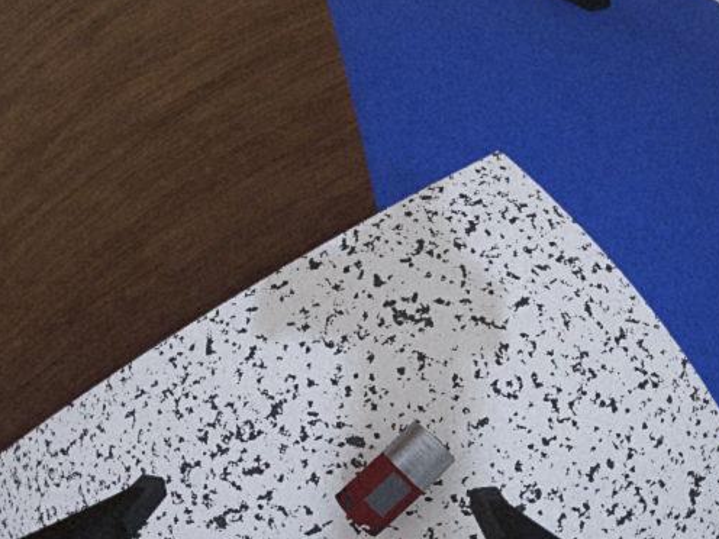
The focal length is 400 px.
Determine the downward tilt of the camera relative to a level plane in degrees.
about 58 deg

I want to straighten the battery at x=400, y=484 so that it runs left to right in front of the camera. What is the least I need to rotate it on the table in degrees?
about 44 deg

